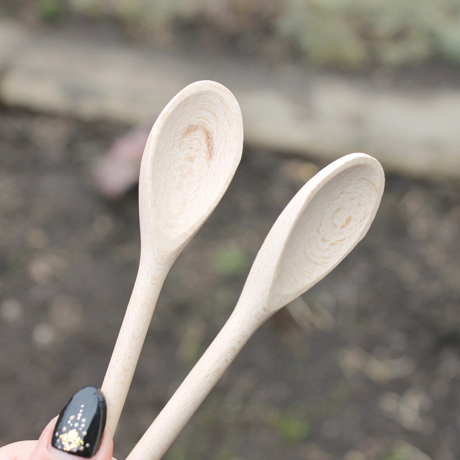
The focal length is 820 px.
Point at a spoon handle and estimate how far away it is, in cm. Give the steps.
Pixel: (132, 337)
Edges: (111, 433), (154, 266)
Apparent span = √((154 − 111)² + (433 − 266)²) = 172 px
Physical span ≈ 4.5 cm
Distance = focal length × physical span / apparent span = 820 × 4.5 / 172 = 21.5 cm
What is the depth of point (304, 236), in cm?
21.1
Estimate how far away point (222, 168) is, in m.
0.22
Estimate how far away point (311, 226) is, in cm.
21.1
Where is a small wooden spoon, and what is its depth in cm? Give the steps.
Pixel: (174, 208)
Edges: (110, 429), (214, 84)
Apparent span = √((214 − 110)² + (429 − 84)²) = 360 px
Physical span ≈ 9.4 cm
Distance = focal length × physical span / apparent span = 820 × 9.4 / 360 = 21.4 cm
